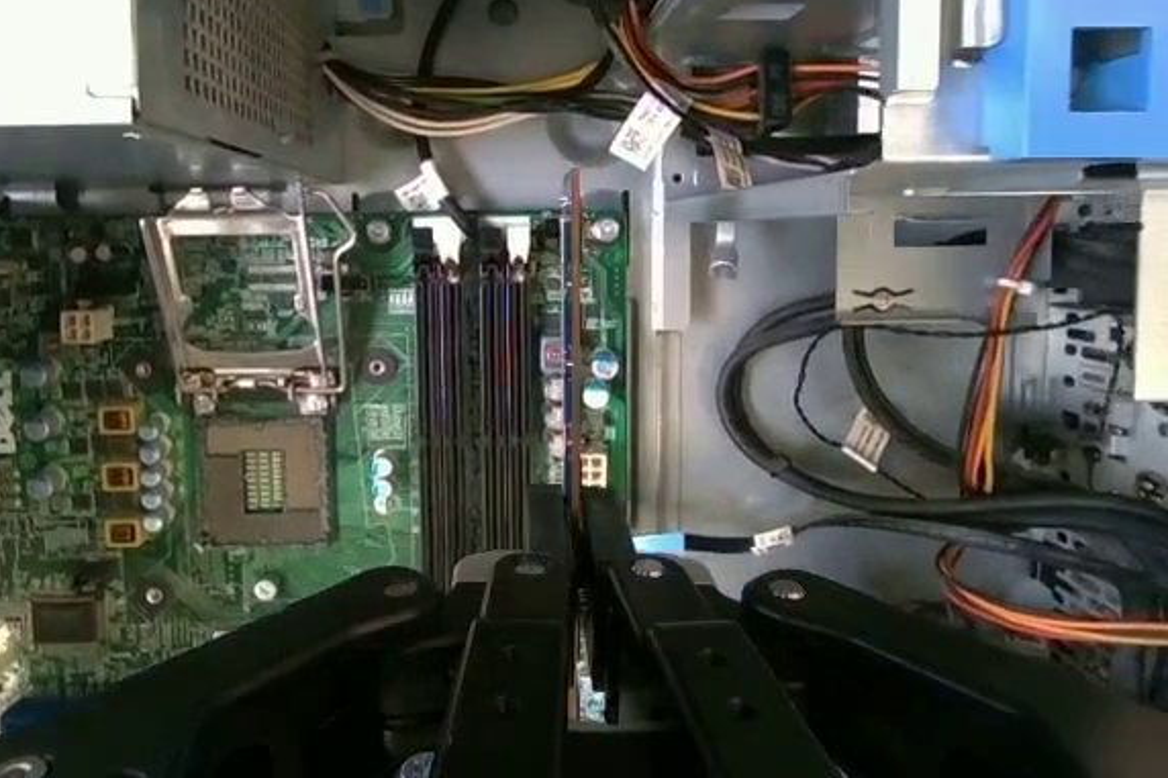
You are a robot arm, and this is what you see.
Q: Which image direction, right or left, takes a centred tool toward the square processor socket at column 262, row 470?
1. right
2. left
A: 2.
Q: Sliding the motherboard at column 86, row 501 straight sideways out of the frame, which way is the shorter trip, right or left?
1. left
2. right
A: 1.
Q: Which direction, right or left, would a camera pan that heads away from the square processor socket?
1. right
2. left
A: 1.
